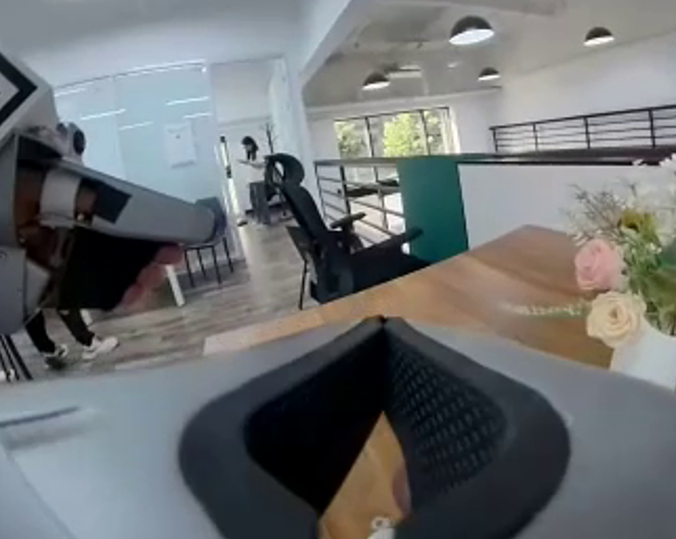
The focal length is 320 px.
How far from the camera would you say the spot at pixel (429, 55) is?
~4.97 meters
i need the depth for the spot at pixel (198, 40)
~2.78 meters
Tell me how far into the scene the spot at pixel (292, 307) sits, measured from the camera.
~2.47 meters
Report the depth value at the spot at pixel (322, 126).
~5.18 meters
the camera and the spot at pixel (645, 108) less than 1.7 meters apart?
no
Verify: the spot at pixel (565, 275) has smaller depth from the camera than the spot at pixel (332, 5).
yes
